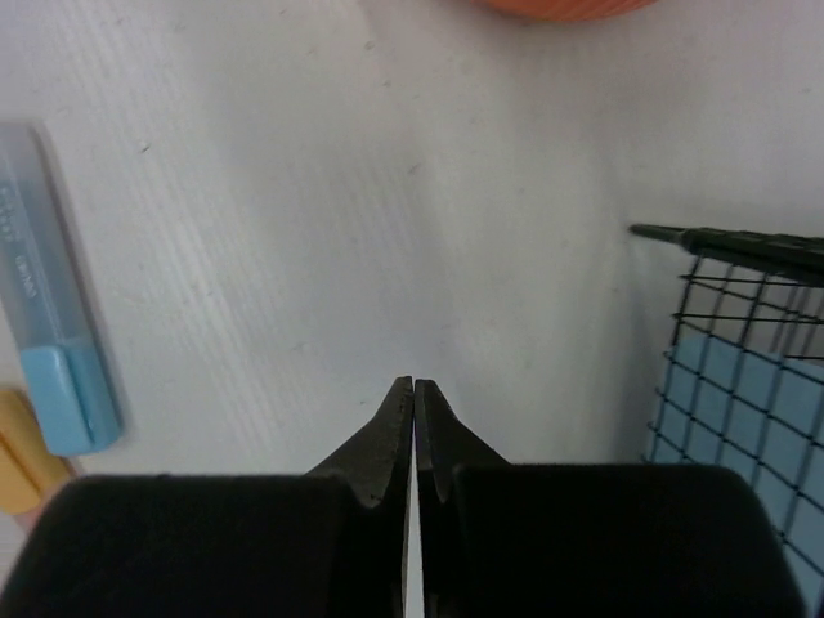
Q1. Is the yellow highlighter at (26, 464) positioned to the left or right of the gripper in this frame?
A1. left

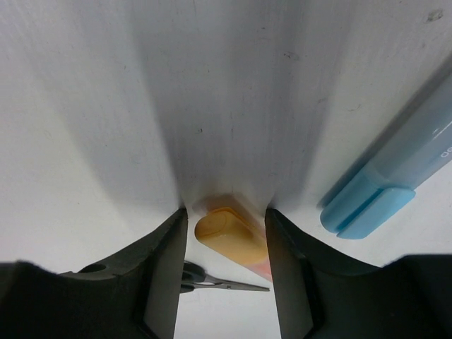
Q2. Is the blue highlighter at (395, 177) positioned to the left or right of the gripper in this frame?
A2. right

